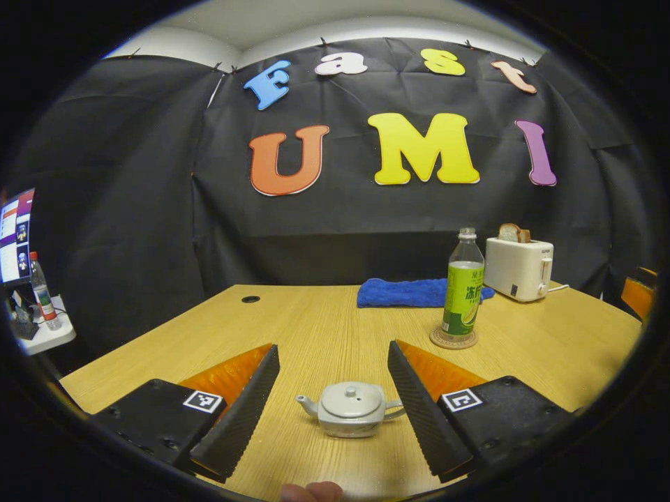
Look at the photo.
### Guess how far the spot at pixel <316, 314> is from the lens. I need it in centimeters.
46.7 cm, roughly.

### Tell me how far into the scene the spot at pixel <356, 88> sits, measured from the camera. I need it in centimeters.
61.8 cm, roughly.

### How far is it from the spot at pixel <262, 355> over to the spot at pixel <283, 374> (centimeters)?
17.4 cm

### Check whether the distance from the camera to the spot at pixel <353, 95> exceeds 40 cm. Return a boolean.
True

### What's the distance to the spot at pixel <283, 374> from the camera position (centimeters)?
Roughly 25.1 cm.

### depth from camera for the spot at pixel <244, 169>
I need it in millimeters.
I'd estimate 732 mm.

